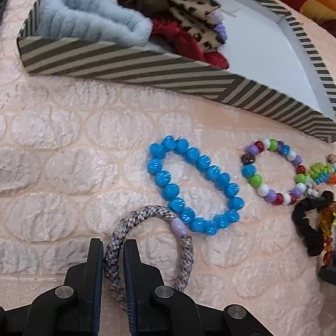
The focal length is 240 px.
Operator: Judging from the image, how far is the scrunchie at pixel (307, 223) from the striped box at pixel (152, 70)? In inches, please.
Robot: roughly 6.6 inches
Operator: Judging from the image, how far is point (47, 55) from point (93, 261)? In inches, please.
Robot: roughly 4.9 inches
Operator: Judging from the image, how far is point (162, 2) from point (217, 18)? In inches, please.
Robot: roughly 1.8 inches
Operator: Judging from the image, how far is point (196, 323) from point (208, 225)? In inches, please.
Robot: roughly 3.2 inches
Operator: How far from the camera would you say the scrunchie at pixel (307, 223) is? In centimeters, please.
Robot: roughly 17.2 centimeters
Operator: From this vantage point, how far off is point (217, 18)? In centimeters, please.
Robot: roughly 16.8 centimeters
